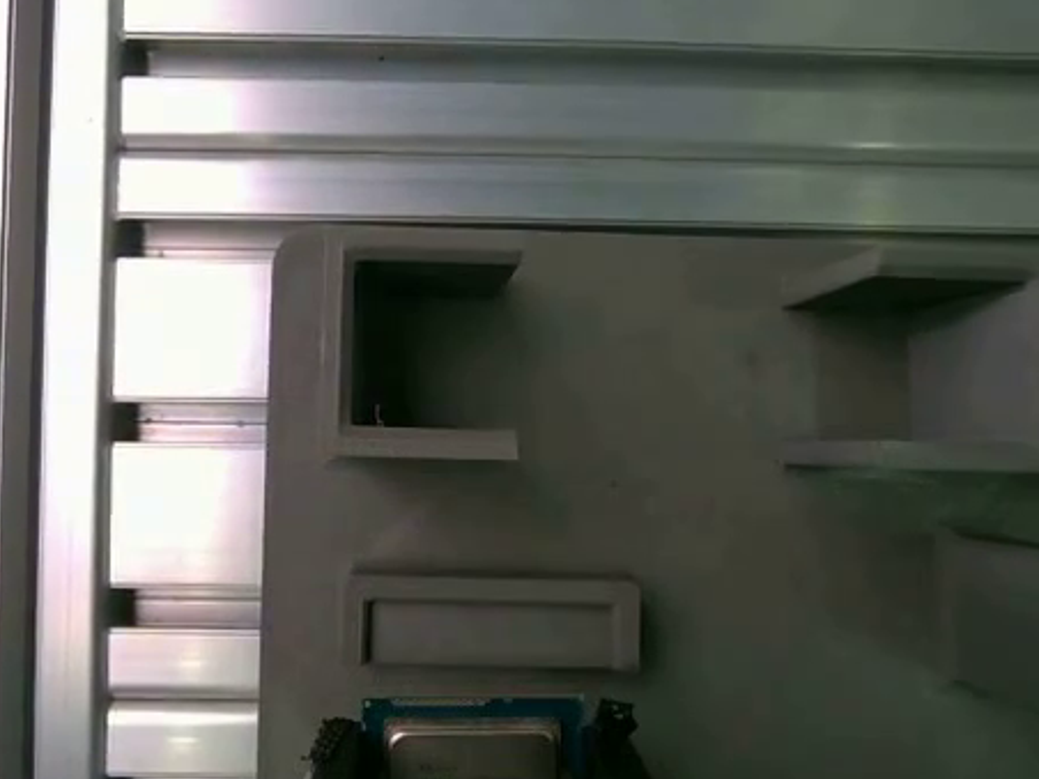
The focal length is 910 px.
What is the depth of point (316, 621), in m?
0.189
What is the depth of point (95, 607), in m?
0.196
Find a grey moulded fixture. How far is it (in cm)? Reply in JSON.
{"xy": [939, 341], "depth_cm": 18.0}
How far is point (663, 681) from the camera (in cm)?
19.0
